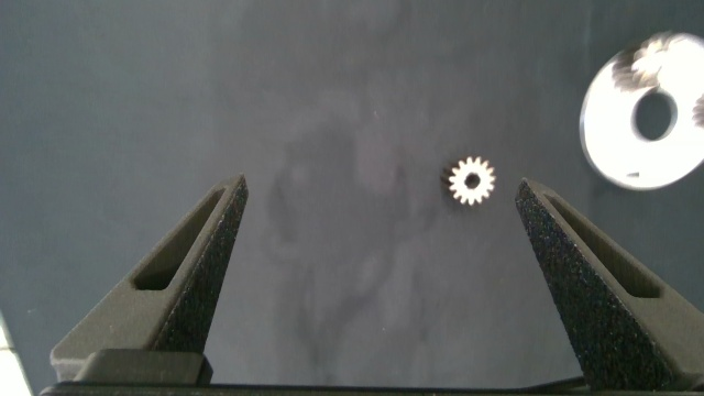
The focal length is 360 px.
Question: Give the depth of the smaller gear at <470, 177> relative to the camera.
Answer: I'd estimate 13 in.

Question: Confirm or deny: the smaller gear at <470, 177> is wider than 4 in.
Answer: no

